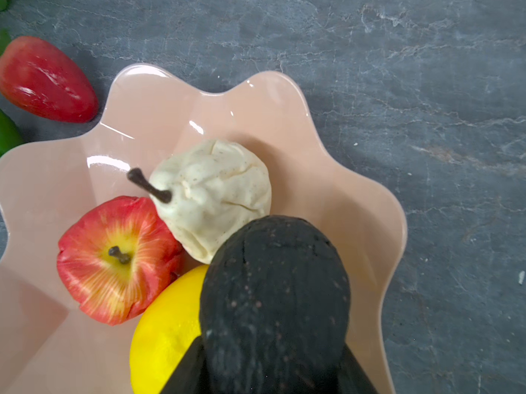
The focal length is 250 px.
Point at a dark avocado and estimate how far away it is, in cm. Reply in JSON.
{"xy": [277, 287], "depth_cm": 7.6}
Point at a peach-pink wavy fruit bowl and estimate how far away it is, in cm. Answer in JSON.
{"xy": [15, 343], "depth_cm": 15.0}
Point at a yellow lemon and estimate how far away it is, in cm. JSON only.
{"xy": [167, 331], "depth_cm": 12.8}
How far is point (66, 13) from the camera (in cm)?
27.1
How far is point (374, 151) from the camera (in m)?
0.204
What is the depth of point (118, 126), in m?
0.174
